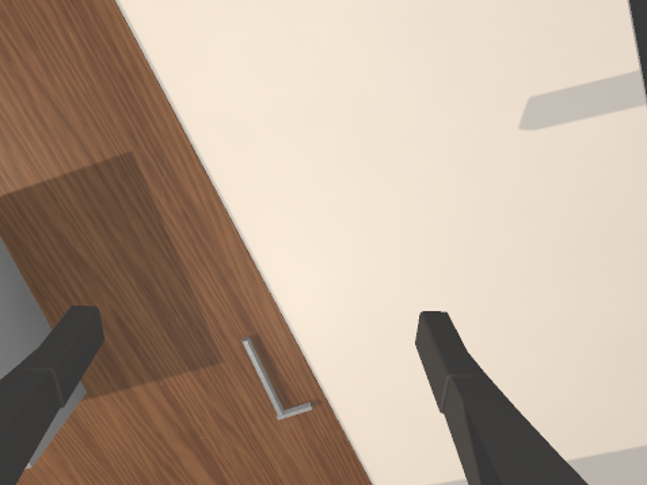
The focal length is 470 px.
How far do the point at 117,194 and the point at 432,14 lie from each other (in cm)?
17.6

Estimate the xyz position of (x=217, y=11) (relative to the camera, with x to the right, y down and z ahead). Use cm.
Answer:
(-4.9, -10.6, 21.6)

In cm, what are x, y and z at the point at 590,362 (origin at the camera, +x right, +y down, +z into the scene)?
(15.5, 7.0, 27.9)

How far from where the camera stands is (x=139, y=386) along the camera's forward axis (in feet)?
0.901

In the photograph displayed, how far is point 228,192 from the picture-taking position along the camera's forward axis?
0.242 m

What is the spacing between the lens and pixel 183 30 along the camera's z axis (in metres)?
0.218

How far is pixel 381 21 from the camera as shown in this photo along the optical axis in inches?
8.66

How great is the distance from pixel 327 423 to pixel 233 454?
6.4 centimetres

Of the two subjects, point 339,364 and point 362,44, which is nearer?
point 362,44

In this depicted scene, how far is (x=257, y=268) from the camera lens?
25.4cm

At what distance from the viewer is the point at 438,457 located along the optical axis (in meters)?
0.298

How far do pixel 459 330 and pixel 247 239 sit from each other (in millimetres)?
131

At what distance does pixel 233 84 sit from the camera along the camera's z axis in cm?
22.6

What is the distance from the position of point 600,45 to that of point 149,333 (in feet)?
0.890

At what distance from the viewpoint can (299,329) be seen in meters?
0.267
